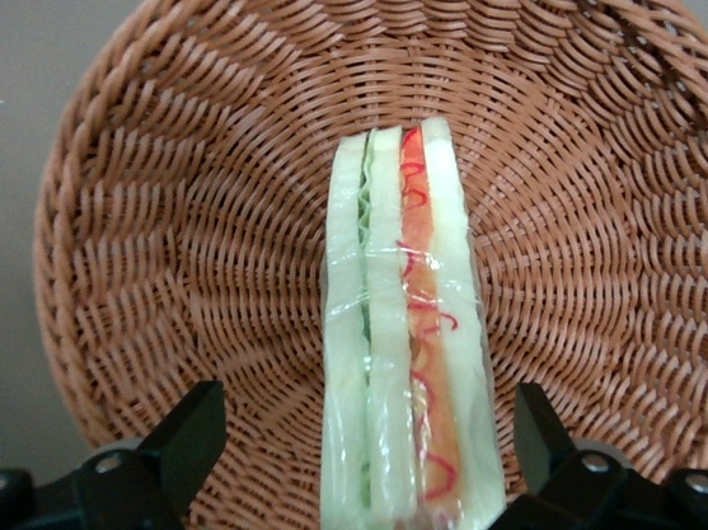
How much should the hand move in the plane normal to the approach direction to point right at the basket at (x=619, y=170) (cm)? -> Move the gripper 10.6 cm to the right and 6.9 cm up.
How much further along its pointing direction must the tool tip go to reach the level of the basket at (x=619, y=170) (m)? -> About 0.068 m.
